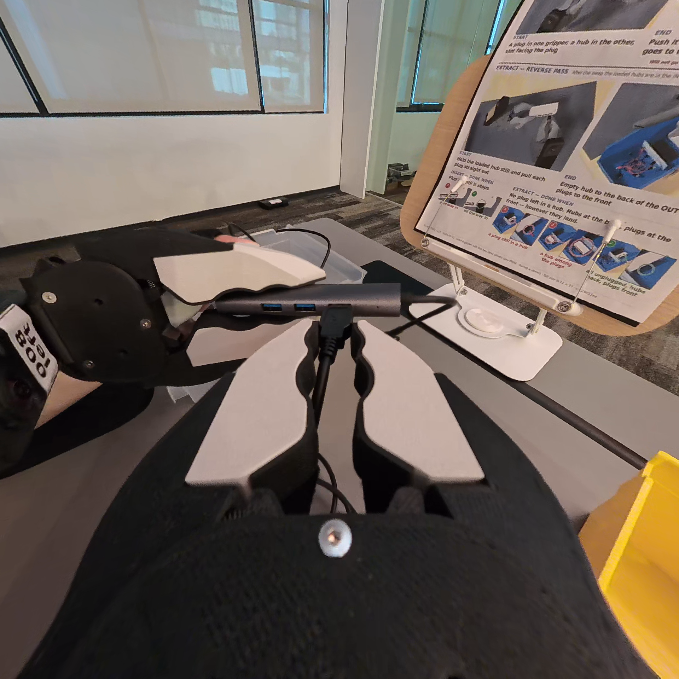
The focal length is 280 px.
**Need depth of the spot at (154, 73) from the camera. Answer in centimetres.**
201.7 centimetres

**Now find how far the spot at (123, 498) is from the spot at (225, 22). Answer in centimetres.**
325.2 centimetres

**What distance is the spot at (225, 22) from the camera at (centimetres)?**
211.7 centimetres

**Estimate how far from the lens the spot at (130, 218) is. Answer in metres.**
2.307 metres

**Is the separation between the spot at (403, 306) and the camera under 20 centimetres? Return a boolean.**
false

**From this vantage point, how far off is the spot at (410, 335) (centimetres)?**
47.6 centimetres

